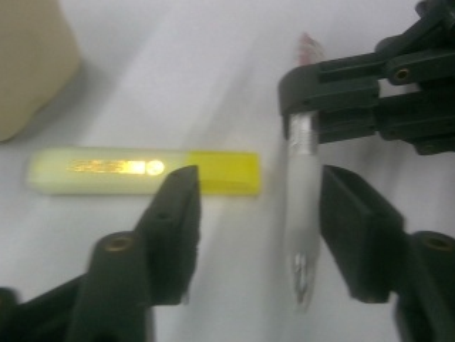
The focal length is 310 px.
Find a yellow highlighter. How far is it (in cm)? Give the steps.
Pixel: (70, 170)
Endpoints: (29, 169), (259, 171)
Size in pixels = √((259 − 29)² + (171 − 169)²) = 230 px
Real size ≈ 11.9 cm
Depth = focal length × real size ÷ size in pixels = 310 × 11.9 ÷ 230 = 16.0 cm
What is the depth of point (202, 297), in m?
0.160
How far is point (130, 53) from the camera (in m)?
0.200
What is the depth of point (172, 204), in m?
0.081
